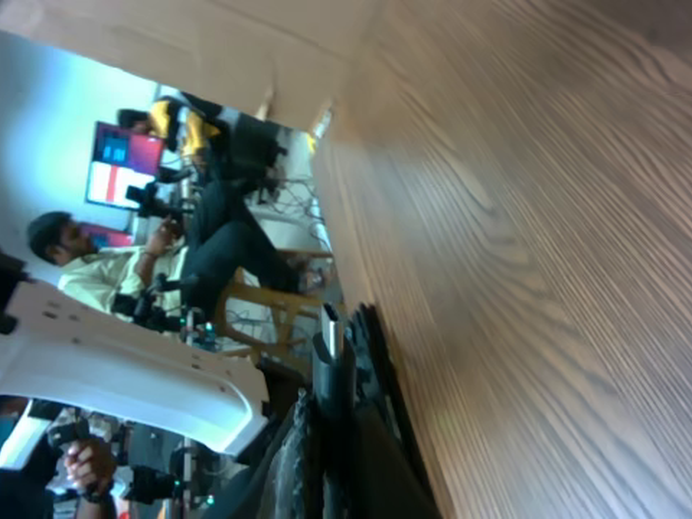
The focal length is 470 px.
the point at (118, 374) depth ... 31.3 cm
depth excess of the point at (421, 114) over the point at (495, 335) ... 16.2 cm
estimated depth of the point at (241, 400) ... 36.2 cm
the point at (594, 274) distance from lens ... 31.3 cm
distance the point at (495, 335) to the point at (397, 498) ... 34.3 cm
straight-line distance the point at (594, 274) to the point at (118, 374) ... 32.6 cm
